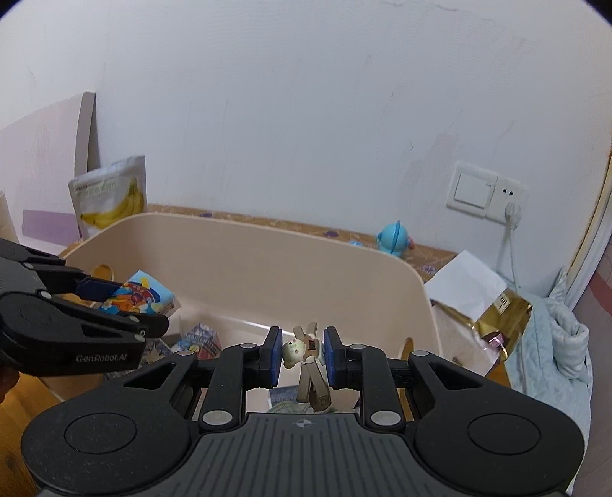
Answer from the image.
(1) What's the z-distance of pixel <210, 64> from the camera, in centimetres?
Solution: 40.2 cm
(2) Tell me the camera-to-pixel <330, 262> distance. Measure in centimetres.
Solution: 25.5 cm
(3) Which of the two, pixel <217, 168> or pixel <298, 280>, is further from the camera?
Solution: pixel <217, 168>
